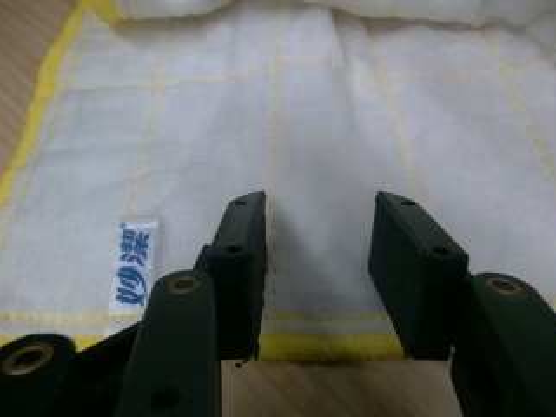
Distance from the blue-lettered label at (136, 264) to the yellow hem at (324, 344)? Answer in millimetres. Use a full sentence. Going straight from the yellow hem at (324, 344) to the blue-lettered label at (136, 264) covers 61 mm.
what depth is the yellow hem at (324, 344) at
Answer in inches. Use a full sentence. The camera is separated from the yellow hem at (324, 344) by 4.1 in.
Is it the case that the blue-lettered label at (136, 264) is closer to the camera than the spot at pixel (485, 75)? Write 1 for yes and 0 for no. 1
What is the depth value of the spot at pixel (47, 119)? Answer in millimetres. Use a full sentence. The spot at pixel (47, 119) is at a depth of 143 mm.
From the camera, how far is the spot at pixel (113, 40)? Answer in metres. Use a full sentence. The spot at pixel (113, 40) is at a depth of 0.164 m.
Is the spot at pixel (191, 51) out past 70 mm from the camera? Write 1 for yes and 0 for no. 1
